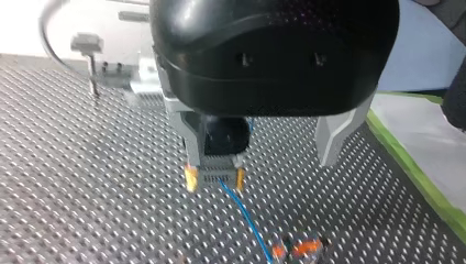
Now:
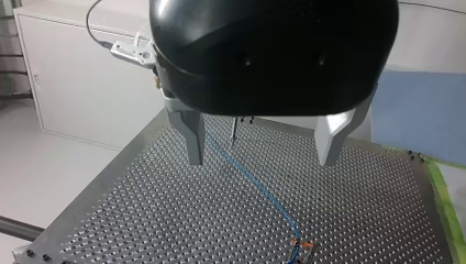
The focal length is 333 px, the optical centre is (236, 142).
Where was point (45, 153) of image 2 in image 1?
out of view
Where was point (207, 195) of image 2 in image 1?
[62, 192]
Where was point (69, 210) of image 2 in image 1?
out of view
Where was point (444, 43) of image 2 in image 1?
out of view
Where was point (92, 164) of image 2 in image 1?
out of view
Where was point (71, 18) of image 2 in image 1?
out of view
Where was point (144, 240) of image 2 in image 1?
out of view
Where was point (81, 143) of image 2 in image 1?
out of view
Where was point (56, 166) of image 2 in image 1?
out of view
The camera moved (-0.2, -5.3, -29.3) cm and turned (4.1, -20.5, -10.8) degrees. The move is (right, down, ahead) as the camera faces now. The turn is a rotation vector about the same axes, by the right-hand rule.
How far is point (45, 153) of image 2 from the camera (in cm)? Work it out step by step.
Same point in image 1: out of view, so can't triangulate
Depth ≈ 187.4 cm
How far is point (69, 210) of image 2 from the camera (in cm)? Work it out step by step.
Same point in image 1: out of view, so can't triangulate
Depth ≈ 67.1 cm
